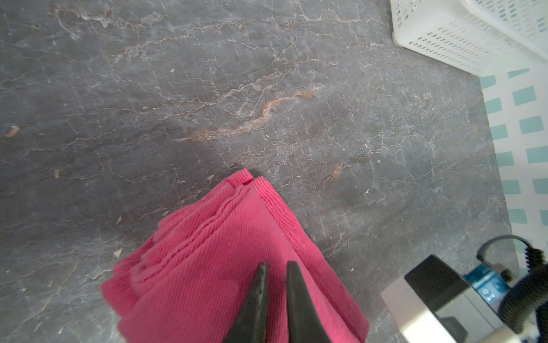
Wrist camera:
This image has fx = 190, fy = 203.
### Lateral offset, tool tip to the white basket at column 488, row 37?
Should be 30.4 cm right.

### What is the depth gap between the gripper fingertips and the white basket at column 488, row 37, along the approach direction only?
Roughly 26.2 cm ahead of the tips.

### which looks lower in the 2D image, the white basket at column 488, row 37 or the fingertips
The fingertips are lower in the 2D image.

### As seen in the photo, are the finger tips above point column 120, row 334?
Yes.

